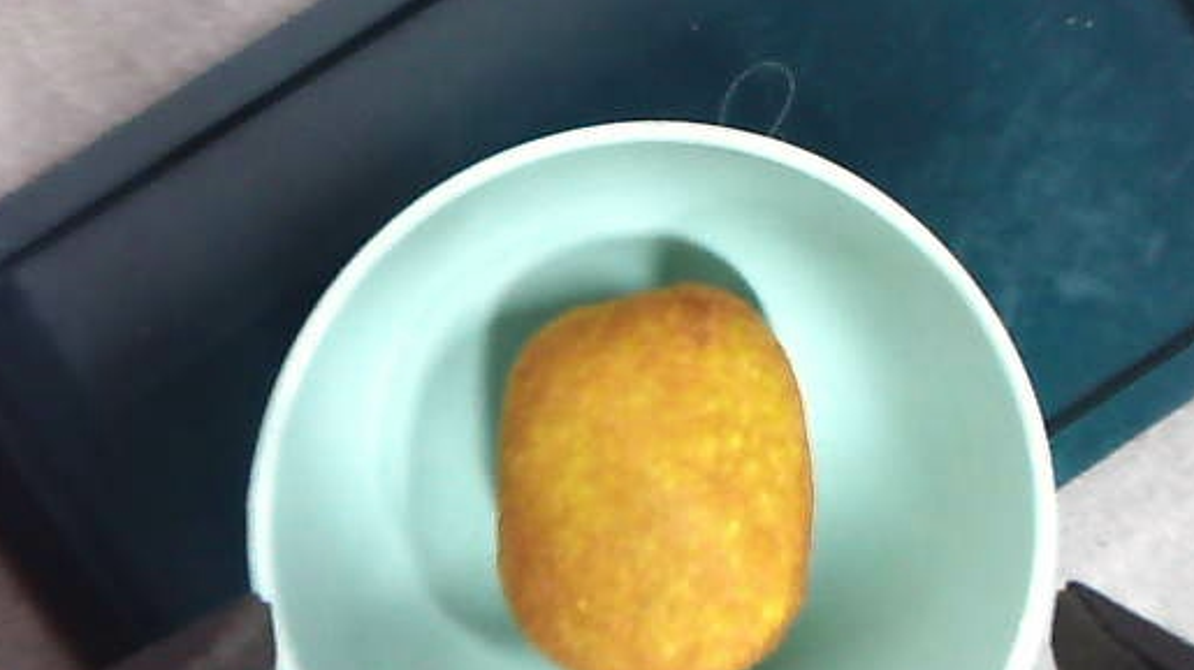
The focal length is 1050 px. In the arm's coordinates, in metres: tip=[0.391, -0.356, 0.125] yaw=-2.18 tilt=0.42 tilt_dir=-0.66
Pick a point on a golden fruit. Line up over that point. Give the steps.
Golden fruit: pixel (657, 485)
Spot straight below the gripper: (669, 567)
Gap right in the image ~ -0.002 m
Gap up in the image ~ 0.013 m
Image right, in the arm's axes = (cos(yaw), sin(yaw)) = (cos(-2.18), sin(-2.18)) = (-0.572, -0.820)
Image up, in the arm's axes = (-sin(yaw), cos(yaw)) = (0.820, -0.572)
Move = gap right * image right + gap up * image up = -0.002 * (-0.572, -0.820) + 0.013 * (0.820, -0.572) = (0.012, -0.006) m
Target = tip + move = (0.391, -0.356) + (0.012, -0.006) = (0.403, -0.362) m
Length of the move = sqrt(0.012**2 + (-0.006)**2) = 0.013 m
Lined up already (within 0.02 m)? 0.013 < 0.02, so yes
